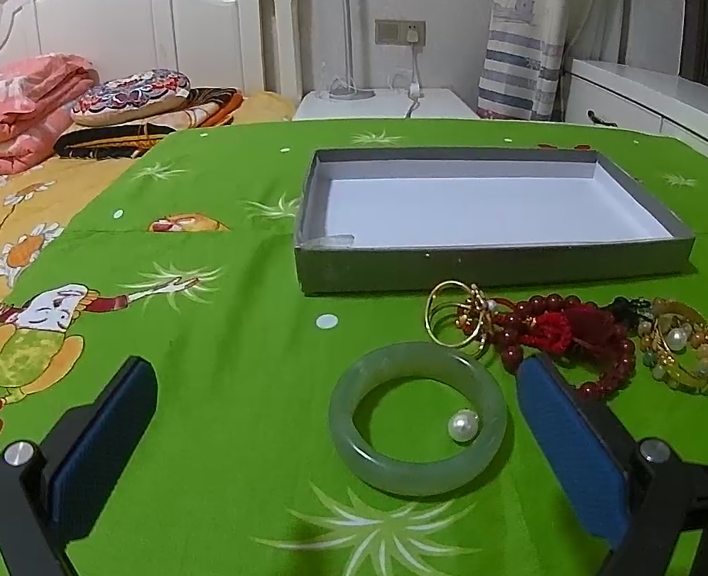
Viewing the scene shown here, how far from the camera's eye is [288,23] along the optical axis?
124.0cm

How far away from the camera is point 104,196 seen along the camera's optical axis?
0.40 metres

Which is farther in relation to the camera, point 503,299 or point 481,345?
point 503,299

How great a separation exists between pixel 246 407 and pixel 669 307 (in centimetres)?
25.6

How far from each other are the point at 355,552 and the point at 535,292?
0.19m

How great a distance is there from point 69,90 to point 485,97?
53.60 inches

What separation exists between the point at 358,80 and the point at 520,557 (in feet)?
4.93

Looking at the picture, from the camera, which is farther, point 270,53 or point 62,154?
point 270,53

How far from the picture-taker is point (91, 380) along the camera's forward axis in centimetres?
21.2

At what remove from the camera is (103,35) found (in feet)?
4.00

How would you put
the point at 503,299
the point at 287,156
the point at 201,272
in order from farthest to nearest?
the point at 287,156, the point at 201,272, the point at 503,299

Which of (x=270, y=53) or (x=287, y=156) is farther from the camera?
(x=270, y=53)

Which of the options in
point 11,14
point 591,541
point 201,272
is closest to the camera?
point 591,541

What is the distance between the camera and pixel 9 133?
0.94 metres

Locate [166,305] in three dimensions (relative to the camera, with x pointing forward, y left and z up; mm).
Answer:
(262, 119, -13)

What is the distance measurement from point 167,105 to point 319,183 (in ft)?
2.98

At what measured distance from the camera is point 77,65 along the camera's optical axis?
1.20m

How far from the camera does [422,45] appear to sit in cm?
132.5

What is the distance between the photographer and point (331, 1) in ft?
4.04

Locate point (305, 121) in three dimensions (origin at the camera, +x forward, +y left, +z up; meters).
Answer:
(0.569, 0.067, 0.227)

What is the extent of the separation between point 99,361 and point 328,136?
1.289ft

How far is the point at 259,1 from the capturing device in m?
1.20

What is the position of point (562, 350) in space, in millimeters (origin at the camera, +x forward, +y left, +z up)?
(208, -107, -34)
